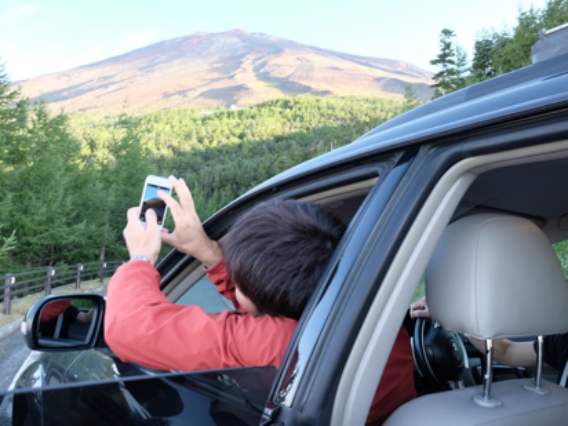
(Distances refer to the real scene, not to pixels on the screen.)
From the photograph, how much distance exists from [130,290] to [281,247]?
1.25 feet

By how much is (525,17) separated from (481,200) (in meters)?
67.4

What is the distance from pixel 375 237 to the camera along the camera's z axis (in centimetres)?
115

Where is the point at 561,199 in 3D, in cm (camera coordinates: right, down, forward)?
(128, -6, 235)

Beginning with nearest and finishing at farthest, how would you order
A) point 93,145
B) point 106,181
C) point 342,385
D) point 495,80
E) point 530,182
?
1. point 342,385
2. point 495,80
3. point 530,182
4. point 106,181
5. point 93,145

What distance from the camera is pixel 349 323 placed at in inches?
43.2

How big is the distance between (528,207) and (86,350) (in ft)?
6.69

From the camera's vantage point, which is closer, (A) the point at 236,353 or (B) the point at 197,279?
(A) the point at 236,353

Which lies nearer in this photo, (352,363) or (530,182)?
(352,363)

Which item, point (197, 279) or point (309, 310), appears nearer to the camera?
point (309, 310)

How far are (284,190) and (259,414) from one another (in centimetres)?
77

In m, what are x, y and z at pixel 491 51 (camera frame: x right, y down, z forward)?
(24.59, -19.10, 61.22)

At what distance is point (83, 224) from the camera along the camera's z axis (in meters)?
29.1

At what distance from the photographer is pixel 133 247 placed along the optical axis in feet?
5.08

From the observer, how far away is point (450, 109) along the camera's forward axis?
4.13ft

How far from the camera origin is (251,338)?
1.26 meters

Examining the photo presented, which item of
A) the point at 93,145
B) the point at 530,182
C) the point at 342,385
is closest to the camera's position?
the point at 342,385

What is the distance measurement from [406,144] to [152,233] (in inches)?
31.0

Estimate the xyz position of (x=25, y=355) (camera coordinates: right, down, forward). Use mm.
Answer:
(-3993, 2203, 8438)

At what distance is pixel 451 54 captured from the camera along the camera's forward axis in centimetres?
5395

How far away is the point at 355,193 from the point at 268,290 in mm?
447

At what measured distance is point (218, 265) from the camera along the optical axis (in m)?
1.80

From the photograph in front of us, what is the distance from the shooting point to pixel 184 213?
176 centimetres
